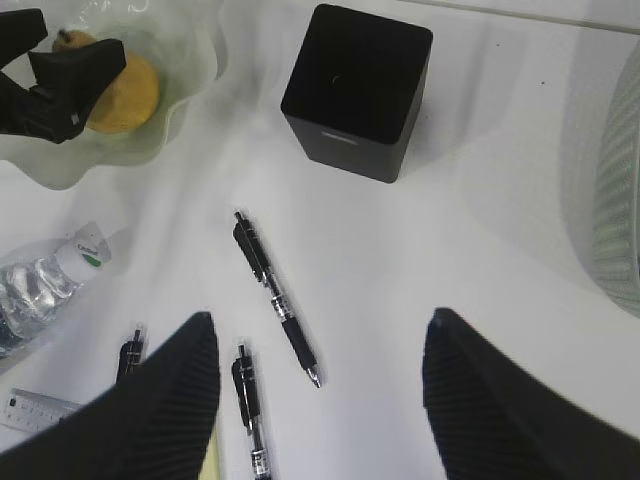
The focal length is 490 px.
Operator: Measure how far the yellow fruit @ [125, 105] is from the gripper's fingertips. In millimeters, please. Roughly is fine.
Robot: 320 millimeters
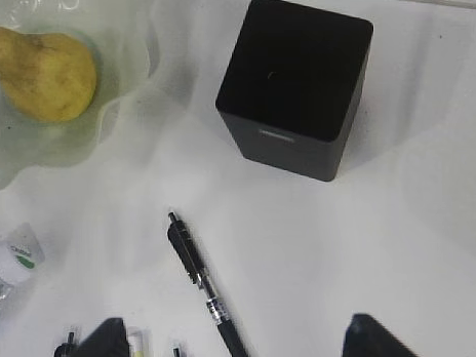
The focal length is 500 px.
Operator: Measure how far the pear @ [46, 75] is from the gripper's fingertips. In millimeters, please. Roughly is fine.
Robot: 318 millimeters
